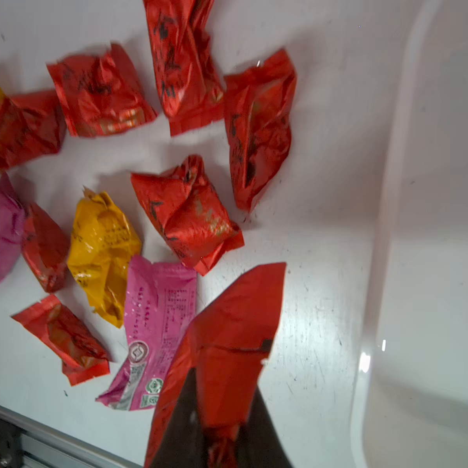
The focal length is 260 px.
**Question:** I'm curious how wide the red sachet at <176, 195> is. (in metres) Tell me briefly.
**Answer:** 0.049m or so.

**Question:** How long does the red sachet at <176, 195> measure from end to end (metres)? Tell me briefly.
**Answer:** 0.075m or so.

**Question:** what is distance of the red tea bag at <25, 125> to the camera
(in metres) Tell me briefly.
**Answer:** Approximately 0.223m.

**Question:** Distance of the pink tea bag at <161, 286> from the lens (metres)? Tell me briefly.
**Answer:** The depth is 0.212m.

